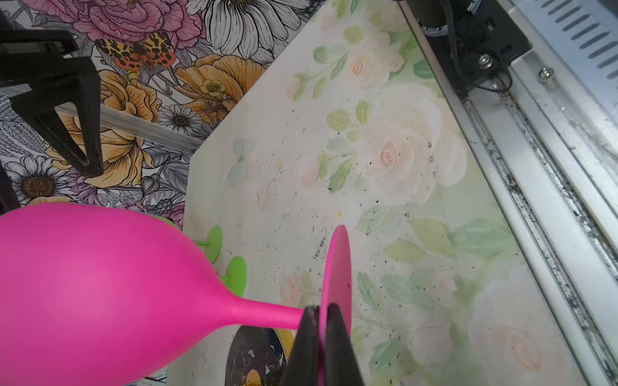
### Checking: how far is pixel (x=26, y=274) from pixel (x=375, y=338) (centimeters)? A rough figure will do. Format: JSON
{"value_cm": 28}

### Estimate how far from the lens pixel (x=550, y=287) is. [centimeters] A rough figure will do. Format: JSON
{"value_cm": 20}

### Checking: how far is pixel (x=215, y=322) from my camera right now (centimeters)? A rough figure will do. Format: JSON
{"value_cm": 11}

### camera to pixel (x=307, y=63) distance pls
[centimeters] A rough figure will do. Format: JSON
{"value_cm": 49}

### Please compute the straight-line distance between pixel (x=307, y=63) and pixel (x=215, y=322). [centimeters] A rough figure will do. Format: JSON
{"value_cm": 47}

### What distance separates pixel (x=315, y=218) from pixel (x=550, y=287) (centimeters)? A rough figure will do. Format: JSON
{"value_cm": 26}

